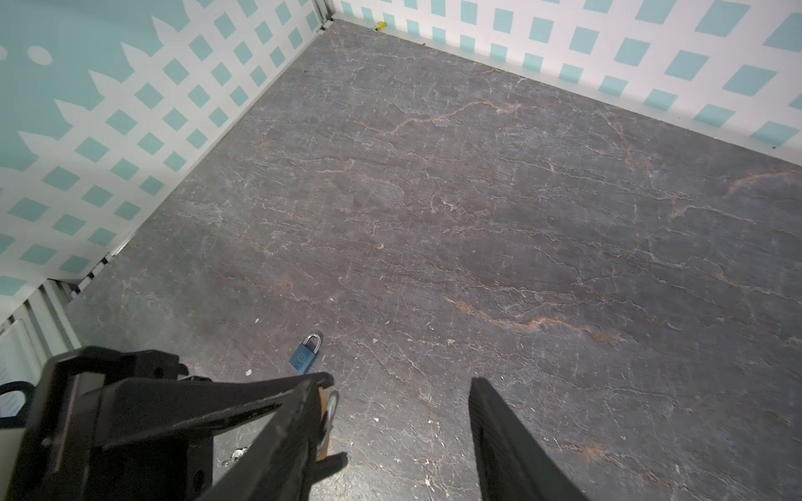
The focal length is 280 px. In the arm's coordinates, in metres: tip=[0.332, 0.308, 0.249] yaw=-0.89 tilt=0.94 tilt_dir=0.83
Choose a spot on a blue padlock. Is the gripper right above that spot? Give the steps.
Blue padlock: at (308, 356)
Where the gripper would land: (434, 389)
Error right in the picture ≈ -0.148 m
Error up in the picture ≈ 0.034 m
Picture right, in the arm's axes = (cos(yaw), sin(yaw)) = (cos(-0.89), sin(-0.89)) = (0.629, -0.777)
Picture up, in the arm's axes = (-sin(yaw), cos(yaw)) = (0.777, 0.629)
Move = error right · picture right + error up · picture up = -0.148 · (0.629, -0.777) + 0.034 · (0.777, 0.629) = (-0.067, 0.136) m
New position = tip + move = (0.332, 0.308) + (-0.067, 0.136) = (0.265, 0.444) m
Length of the move = √((-0.067)² + 0.136²) = 0.152 m
Lined up (within 0.02 m)? 0.152 ≥ 0.02, so no
